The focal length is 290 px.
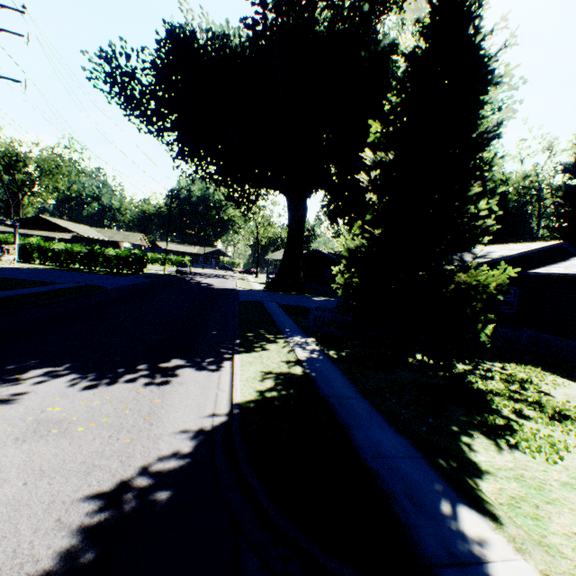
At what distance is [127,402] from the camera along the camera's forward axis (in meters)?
5.77

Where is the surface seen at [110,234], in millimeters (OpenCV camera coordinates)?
(-36337, -10947, 58875)

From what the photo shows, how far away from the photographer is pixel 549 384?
10477 mm

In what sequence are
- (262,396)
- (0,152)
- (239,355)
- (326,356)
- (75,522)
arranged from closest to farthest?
1. (75,522)
2. (262,396)
3. (239,355)
4. (326,356)
5. (0,152)

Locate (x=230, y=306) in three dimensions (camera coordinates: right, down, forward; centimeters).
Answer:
(-395, 127, 1989)

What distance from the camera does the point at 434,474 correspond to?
4.54m

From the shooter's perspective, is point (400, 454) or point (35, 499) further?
point (400, 454)

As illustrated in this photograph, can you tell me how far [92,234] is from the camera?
51.8 meters

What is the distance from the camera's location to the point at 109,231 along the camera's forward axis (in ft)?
197

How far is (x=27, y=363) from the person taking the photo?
23.1ft

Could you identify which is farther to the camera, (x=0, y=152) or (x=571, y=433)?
(x=0, y=152)

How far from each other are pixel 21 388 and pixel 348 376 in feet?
25.2

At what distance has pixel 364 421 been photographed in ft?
19.5

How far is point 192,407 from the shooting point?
19.4ft

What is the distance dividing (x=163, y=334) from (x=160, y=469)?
751 centimetres

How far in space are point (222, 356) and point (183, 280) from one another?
29.5 m

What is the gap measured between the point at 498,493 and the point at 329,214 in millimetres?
41570

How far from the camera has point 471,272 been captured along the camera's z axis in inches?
378

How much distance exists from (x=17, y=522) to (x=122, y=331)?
8.30 meters

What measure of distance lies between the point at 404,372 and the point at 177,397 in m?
7.41

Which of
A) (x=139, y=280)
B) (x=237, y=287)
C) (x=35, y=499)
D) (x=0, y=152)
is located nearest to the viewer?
(x=35, y=499)

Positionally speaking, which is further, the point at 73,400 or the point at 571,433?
the point at 571,433

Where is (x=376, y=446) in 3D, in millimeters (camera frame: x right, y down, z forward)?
(1572, 2816, 5105)
